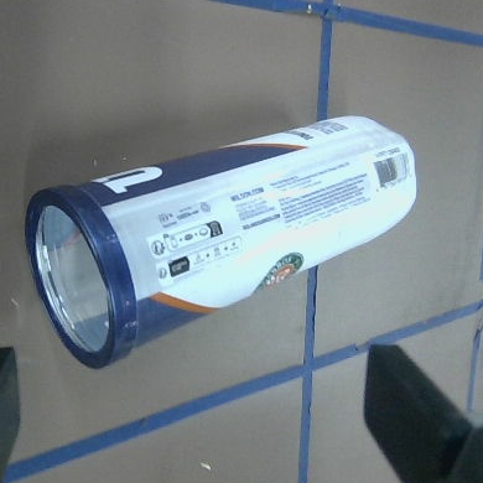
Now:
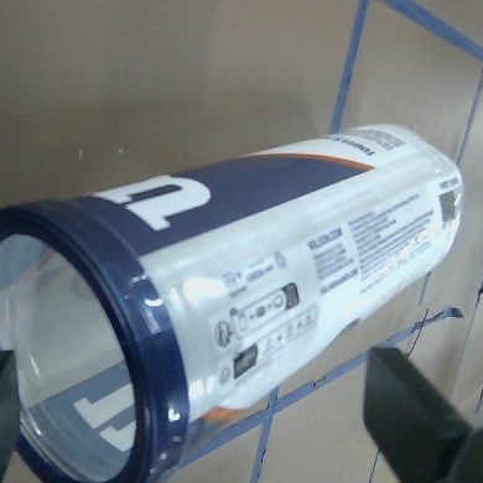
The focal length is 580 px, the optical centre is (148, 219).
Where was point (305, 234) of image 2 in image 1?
[229, 192]
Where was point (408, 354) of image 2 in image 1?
[478, 330]
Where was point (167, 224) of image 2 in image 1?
[125, 190]
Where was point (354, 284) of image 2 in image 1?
[277, 224]
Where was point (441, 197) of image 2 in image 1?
[376, 164]
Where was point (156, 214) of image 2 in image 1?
[121, 186]
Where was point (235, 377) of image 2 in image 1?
[172, 275]
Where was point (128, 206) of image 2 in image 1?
[104, 183]
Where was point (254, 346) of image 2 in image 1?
[185, 257]
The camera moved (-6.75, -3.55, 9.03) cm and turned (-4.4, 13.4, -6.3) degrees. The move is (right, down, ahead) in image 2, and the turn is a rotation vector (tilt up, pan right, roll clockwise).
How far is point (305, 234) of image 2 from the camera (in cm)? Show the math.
In image 1: (229, 192)
Lens distortion: small
With the camera's turn undone = (229, 192) rotated by (4.4, -13.4, 6.3) degrees = (98, 149)
Shift in x = 98 − 305 = -207 px
Pixels from centre = 98 − 148 = -50 px
Depth = (focal length × move right − pixels from centre × move ahead) ÷ shift = (580 × (-6.75) − (-50) × 9.03) ÷ (-207) = (-3915 − (-451.5)) ÷ (-207) = -3463.5 ÷ (-207) = 16.7 cm
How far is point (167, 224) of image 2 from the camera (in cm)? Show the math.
In image 1: (125, 190)
Lens distortion: small
With the camera's turn undone = (125, 190) rotated by (4.4, -13.4, 6.3) degrees = (-9, 133)
Shift in x = -9 − 167 = -176 px
Pixels from centre = -9 − 148 = -157 px
Depth = (focal length × move right − pixels from centre × move ahead) ÷ shift = (580 × (-6.75) − (-157) × 9.03) ÷ (-176) = (-3915 − (-1417.71)) ÷ (-176) = -2497.29 ÷ (-176) = 14.2 cm
